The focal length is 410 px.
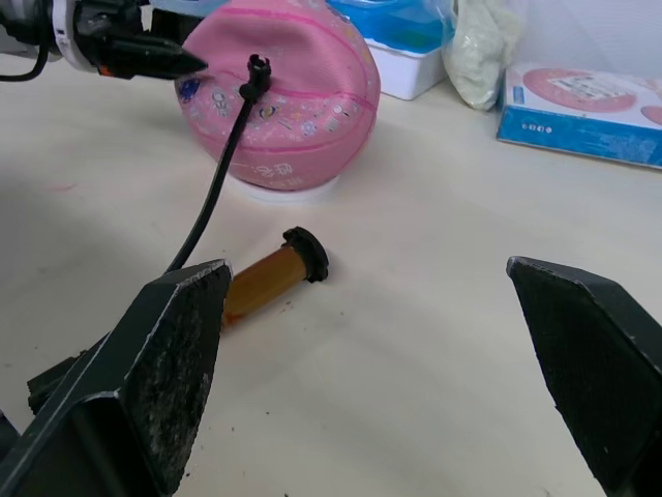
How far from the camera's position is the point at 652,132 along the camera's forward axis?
437mm

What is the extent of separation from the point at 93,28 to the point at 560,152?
1.641 feet

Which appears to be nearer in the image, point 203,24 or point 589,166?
point 203,24

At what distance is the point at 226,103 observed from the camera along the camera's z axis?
32.2cm

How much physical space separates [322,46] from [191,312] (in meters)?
0.266

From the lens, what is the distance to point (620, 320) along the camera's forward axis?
6.6cm

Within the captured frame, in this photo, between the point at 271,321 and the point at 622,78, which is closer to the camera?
the point at 271,321

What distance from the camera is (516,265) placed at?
0.324 ft

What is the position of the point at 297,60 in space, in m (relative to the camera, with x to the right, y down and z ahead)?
(-0.026, -0.140, 0.304)

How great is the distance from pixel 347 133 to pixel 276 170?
0.064m

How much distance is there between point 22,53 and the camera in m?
0.320

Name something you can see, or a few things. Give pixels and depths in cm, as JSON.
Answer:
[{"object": "pump", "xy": [267, 285], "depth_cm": 27.3}]

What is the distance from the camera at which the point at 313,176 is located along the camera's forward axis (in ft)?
1.114

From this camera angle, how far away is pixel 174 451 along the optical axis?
0.225ft

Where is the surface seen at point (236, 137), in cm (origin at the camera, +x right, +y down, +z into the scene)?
(-7.1, -8.1, 30.1)

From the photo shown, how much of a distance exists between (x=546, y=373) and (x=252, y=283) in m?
0.209

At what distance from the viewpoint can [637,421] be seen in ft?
0.201

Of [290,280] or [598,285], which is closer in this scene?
[598,285]
